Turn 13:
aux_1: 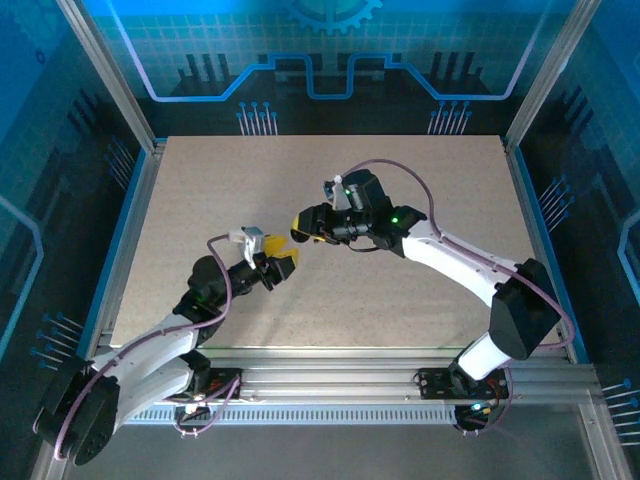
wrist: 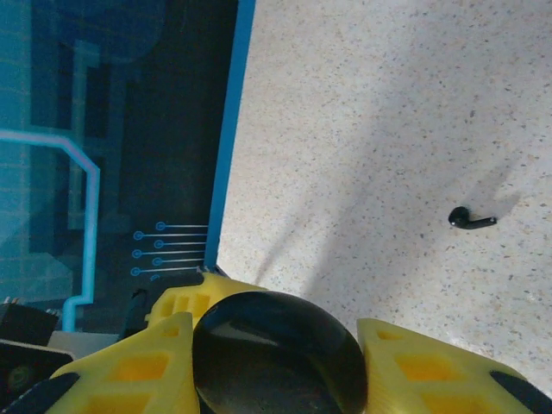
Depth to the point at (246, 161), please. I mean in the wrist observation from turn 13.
551 millimeters
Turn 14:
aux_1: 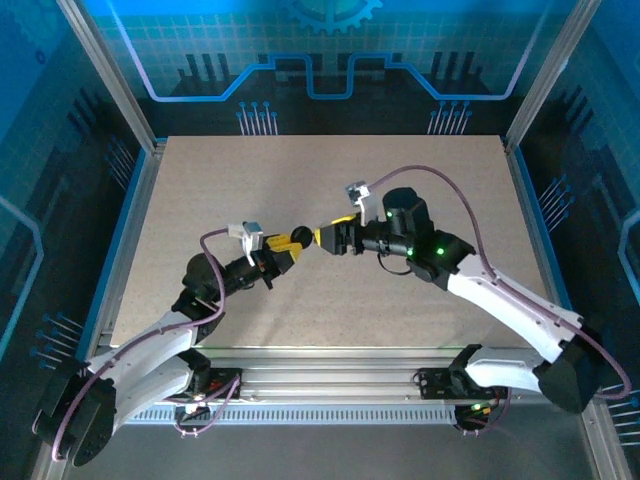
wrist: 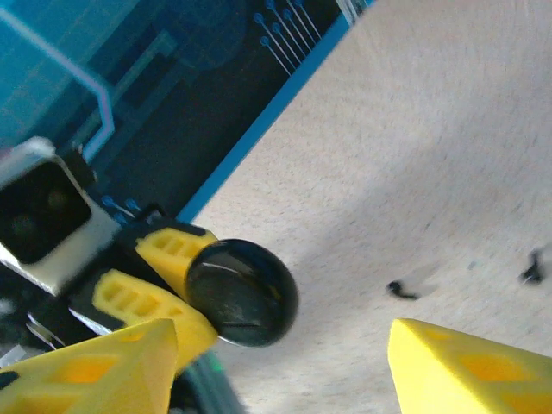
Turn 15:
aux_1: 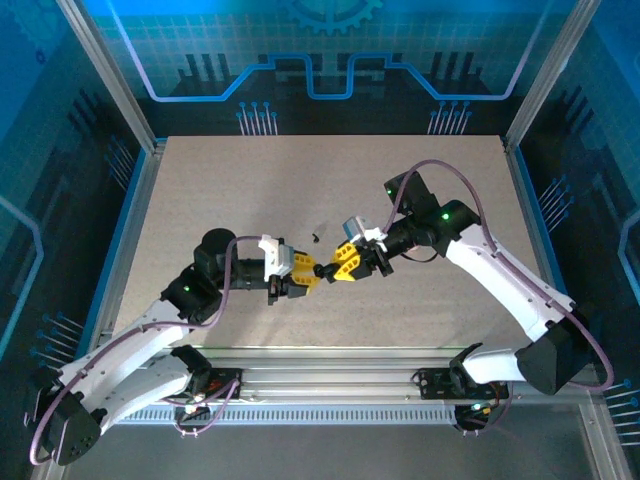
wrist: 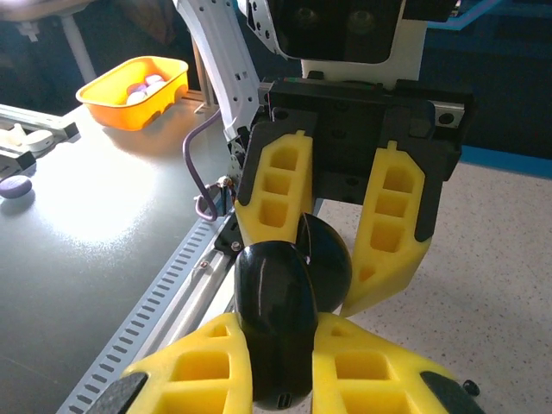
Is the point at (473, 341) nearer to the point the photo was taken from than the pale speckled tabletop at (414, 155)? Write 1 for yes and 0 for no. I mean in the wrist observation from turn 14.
1
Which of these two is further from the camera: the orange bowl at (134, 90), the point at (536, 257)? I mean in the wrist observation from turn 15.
the orange bowl at (134, 90)
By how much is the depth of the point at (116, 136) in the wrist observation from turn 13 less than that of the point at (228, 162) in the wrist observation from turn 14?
168 millimeters
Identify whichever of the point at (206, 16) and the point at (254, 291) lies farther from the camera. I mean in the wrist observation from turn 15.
the point at (206, 16)
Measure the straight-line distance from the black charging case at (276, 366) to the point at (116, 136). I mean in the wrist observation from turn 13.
579 millimeters
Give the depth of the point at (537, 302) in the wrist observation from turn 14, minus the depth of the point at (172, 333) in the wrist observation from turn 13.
205 millimeters
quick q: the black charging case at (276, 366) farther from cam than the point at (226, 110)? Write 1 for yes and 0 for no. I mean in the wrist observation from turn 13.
0
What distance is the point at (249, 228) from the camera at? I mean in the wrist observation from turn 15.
127 millimeters
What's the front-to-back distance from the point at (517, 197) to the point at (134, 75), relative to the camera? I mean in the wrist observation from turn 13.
319 millimeters
